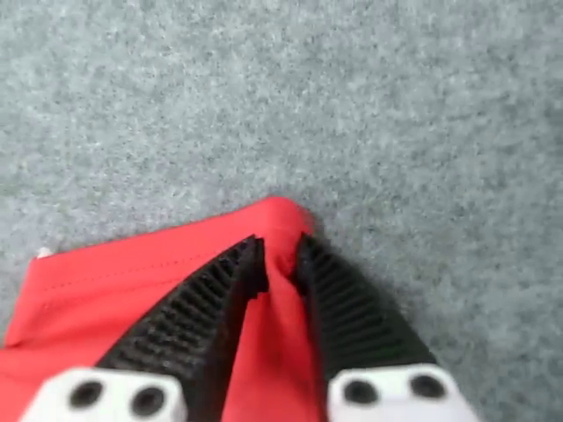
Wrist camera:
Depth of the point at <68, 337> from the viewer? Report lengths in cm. Its depth is about 13.9 cm.
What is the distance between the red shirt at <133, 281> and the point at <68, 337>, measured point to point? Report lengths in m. ~0.030 m
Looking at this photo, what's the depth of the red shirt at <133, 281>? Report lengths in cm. About 13.8 cm.
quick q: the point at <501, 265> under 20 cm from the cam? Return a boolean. true
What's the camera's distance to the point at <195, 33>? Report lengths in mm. Depth: 138 mm.
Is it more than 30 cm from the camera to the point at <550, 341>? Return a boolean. false
